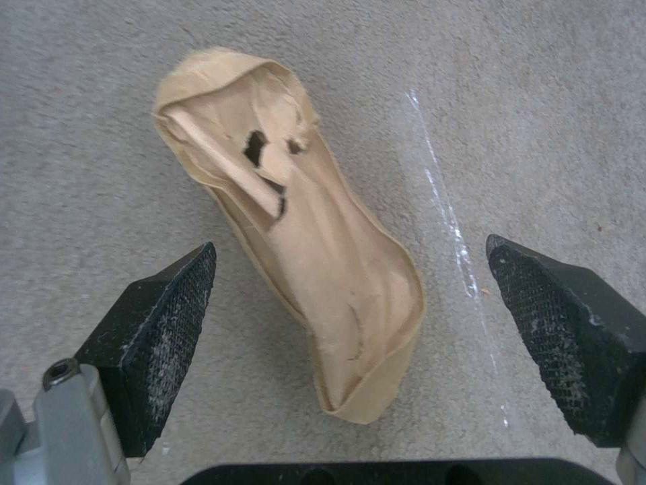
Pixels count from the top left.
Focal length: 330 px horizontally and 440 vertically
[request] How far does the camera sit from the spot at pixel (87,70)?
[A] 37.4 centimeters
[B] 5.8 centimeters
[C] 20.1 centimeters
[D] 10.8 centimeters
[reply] C
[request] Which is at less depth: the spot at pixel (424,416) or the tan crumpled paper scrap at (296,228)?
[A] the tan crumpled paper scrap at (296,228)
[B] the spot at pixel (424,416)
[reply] A
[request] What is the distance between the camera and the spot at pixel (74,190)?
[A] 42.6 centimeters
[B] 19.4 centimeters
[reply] B
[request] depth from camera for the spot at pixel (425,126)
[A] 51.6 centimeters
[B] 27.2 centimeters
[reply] B
